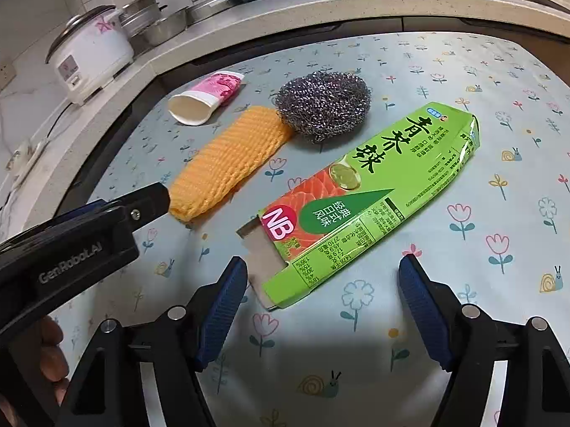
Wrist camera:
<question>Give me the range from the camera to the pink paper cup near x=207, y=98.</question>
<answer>About 25.6cm.</answer>
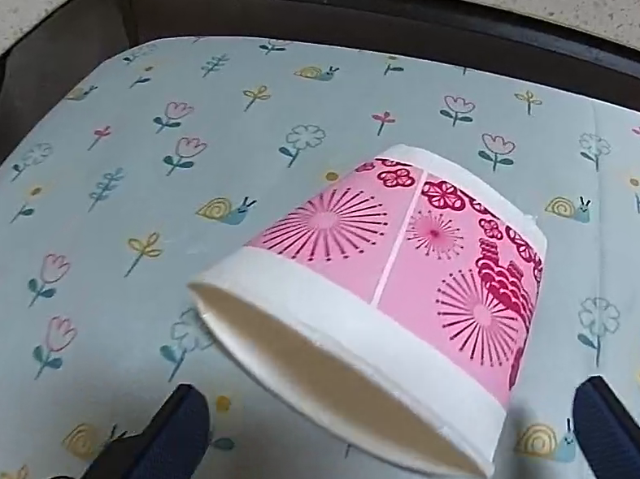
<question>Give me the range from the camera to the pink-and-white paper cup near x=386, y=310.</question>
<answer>About 11.3cm.</answer>
